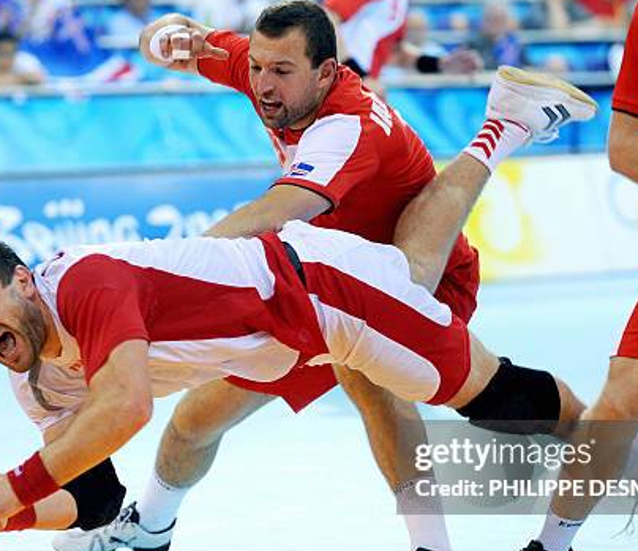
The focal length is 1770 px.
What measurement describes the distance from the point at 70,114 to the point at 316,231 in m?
8.89

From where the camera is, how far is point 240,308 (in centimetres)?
490

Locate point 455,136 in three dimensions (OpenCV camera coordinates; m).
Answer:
(1.15, -1.17, 14.96)

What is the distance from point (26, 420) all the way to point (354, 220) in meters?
3.48

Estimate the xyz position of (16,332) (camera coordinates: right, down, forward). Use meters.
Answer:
(-0.79, 0.15, 4.62)

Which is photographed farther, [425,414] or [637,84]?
[425,414]

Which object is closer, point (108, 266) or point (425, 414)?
point (108, 266)

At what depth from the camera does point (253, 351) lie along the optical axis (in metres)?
5.00

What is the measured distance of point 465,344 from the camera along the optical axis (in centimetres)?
528

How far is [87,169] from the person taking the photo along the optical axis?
13630 millimetres

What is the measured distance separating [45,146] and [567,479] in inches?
351

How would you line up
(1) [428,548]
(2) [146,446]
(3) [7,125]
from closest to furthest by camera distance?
(1) [428,548], (2) [146,446], (3) [7,125]

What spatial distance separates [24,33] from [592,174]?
5178 millimetres

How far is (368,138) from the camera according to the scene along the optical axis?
5.66 m

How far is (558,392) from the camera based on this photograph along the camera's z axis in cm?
561

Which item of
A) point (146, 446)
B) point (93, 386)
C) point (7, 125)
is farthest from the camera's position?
point (7, 125)

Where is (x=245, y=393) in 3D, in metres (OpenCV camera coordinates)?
(-0.25, 0.40, 5.92)

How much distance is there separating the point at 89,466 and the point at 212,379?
1258 mm

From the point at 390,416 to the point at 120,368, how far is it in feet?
4.29

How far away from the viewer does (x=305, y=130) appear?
18.8 feet

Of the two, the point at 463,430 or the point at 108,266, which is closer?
the point at 108,266

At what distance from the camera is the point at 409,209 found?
19.1 feet

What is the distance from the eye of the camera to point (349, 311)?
5.05m
